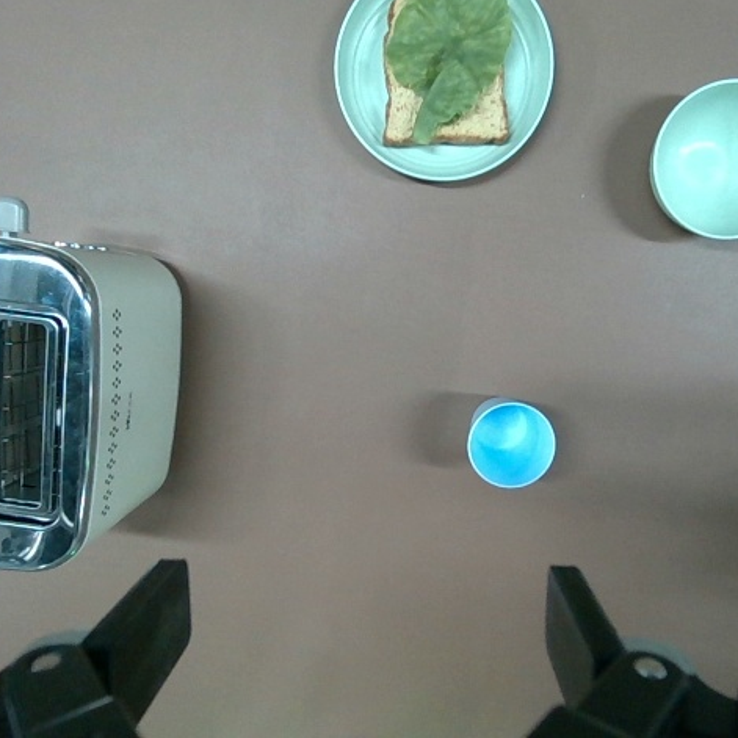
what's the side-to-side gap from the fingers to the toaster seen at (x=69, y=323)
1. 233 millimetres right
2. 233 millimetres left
2
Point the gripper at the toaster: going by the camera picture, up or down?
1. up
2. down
1
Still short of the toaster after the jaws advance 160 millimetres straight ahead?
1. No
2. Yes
2
